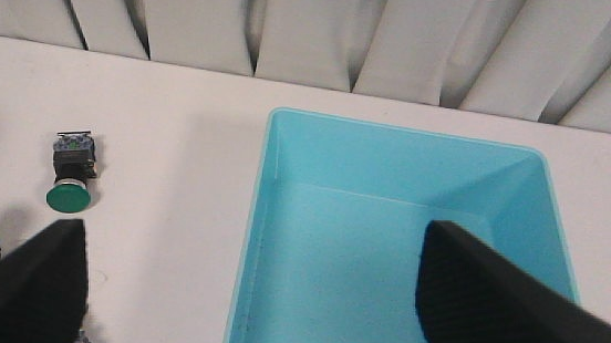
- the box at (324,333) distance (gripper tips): 370 millimetres
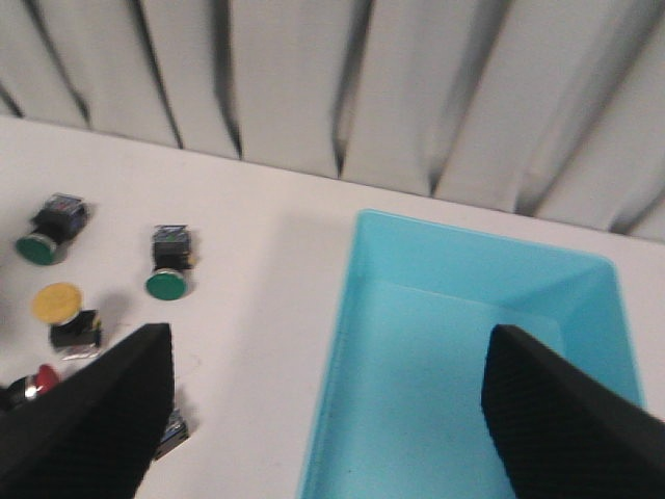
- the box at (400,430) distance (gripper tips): 367 millimetres
